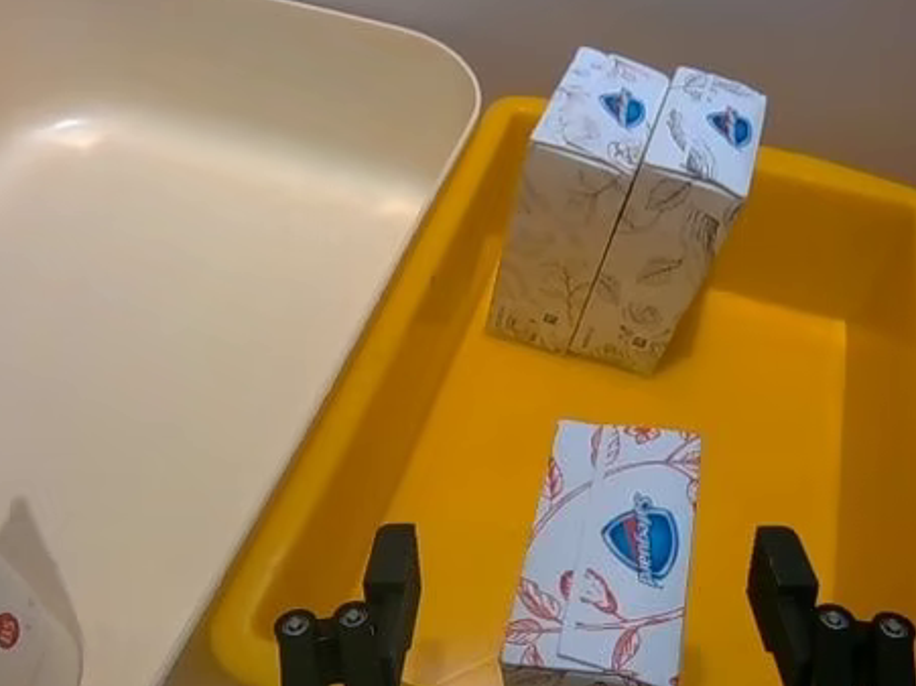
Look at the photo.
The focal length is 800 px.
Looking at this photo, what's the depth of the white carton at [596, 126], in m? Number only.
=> 0.257
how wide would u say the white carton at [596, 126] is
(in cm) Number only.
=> 3.3
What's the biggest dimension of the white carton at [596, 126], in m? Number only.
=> 0.112
